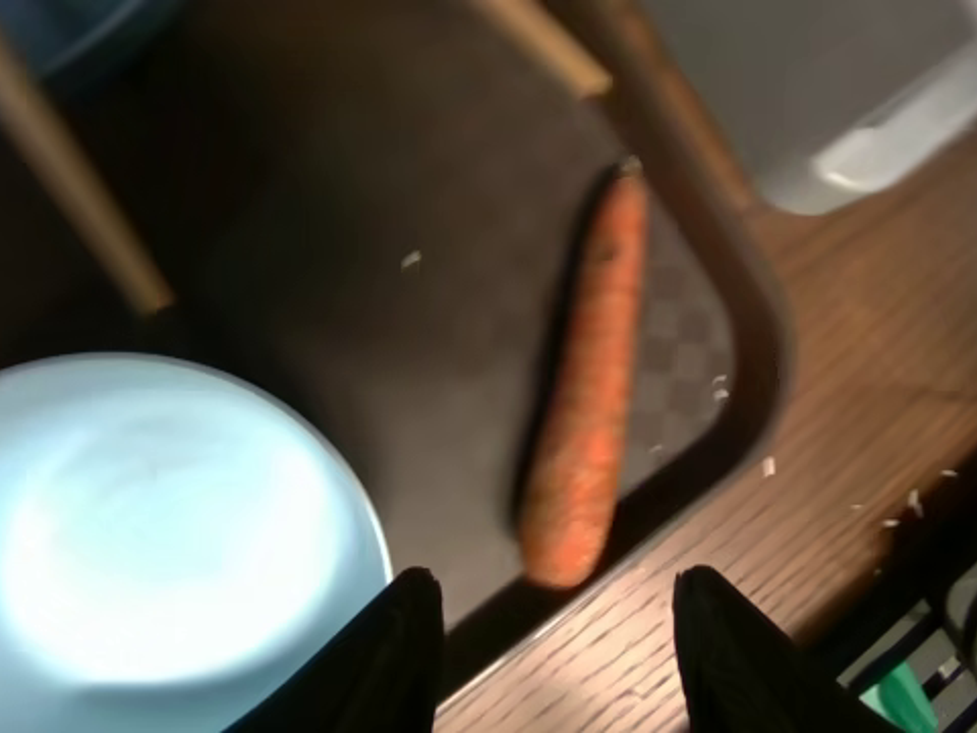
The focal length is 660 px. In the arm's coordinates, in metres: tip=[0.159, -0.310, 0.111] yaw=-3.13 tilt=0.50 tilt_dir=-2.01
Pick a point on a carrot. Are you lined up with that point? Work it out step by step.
Carrot: pixel (568, 510)
Spot straight below the gripper: (461, 470)
Error right in the picture ≈ 0.028 m
Error up in the picture ≈ -0.008 m
Picture right, in the arm's axes = (cos(yaw), sin(yaw)) = (cos(-3.13), sin(-3.13)) = (-1.000, -0.012)
Picture up, in the arm's axes = (-sin(yaw), cos(yaw)) = (0.012, -1.000)
Move = error right × picture right + error up × picture up = 0.028 × (-1.000, -0.012) + (-0.008) × (0.012, -1.000) = (-0.028, 0.008) m
New position = tip + move = (0.159, -0.310) + (-0.028, 0.008) = (0.131, -0.302) m
Length of the move = √((-0.028)² + 0.008²) = 0.029 m
Lined up (within 0.02 m)? 0.029 ≥ 0.02, so no
